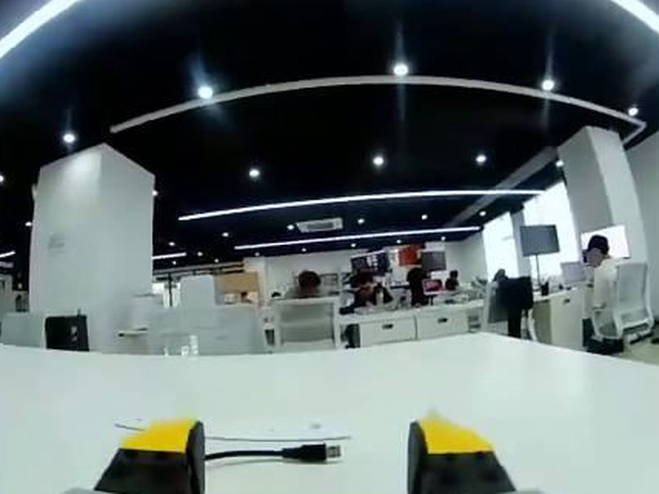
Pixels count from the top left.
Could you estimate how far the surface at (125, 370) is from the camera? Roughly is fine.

66 cm

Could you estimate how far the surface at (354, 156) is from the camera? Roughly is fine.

429 cm

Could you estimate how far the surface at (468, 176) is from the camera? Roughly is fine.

496 cm

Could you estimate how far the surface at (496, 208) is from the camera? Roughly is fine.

529 cm

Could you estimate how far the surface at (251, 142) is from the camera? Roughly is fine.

375 cm

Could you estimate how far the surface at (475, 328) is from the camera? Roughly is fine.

222 cm

